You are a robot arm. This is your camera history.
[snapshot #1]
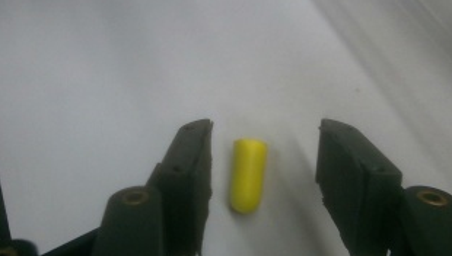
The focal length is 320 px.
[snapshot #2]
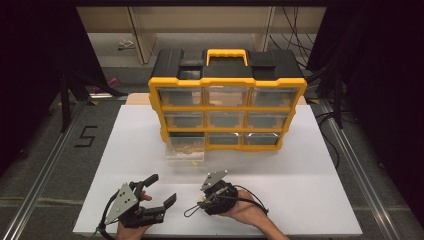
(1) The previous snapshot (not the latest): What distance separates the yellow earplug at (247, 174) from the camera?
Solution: I'd say 4.2 in.
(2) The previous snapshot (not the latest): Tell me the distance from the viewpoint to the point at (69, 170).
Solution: 4.9 in.
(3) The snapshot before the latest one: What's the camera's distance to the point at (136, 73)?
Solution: I'd say 5.4 in.
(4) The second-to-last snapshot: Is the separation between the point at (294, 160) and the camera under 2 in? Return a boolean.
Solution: False
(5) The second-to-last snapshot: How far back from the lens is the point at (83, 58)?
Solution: About 5.6 in.
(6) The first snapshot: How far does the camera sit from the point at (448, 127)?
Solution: Around 4.7 in.
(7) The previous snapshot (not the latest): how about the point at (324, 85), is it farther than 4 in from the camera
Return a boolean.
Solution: True
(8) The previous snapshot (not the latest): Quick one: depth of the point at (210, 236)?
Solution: Estimated at 4.5 in.
